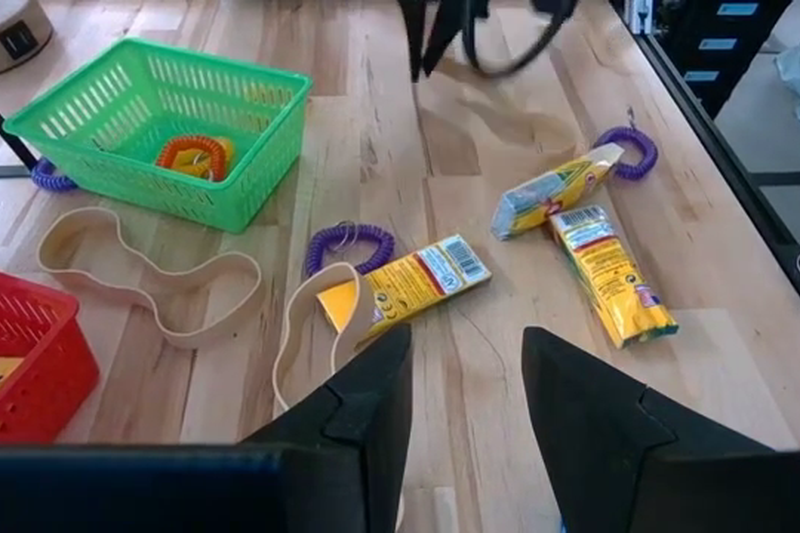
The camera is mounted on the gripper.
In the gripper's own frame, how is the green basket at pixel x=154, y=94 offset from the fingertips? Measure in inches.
The hand-frame displacement from the fingertips to the green basket at pixel x=154, y=94 is 8.5 in left, 2.3 in up and 11.5 in forward.
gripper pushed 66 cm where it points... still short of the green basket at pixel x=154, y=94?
no
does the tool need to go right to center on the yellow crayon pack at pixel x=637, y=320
yes
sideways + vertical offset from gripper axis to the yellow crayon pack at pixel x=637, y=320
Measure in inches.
Move the gripper 4.1 in right and 2.3 in down.
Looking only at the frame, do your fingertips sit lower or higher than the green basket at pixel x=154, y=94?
In the frame, the fingertips appear lower than the green basket at pixel x=154, y=94.
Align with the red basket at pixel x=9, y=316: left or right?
For the red basket at pixel x=9, y=316, it's left.
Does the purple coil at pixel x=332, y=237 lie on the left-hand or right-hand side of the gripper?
From what I can see, left.
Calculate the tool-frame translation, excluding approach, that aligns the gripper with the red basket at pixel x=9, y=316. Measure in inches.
To center the red basket at pixel x=9, y=316 on the tool axis, the gripper moves 8.5 in left and 1.8 in down.
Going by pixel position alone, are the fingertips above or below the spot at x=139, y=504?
In the picture, the fingertips are above the spot at x=139, y=504.
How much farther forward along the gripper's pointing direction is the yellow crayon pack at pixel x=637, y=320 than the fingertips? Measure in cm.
13.6 cm along the approach axis.
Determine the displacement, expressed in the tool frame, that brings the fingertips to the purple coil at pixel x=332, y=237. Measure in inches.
In the end effector's own frame, reaching the purple coil at pixel x=332, y=237 takes a move of 2.7 in left, 1.2 in down and 7.8 in forward.
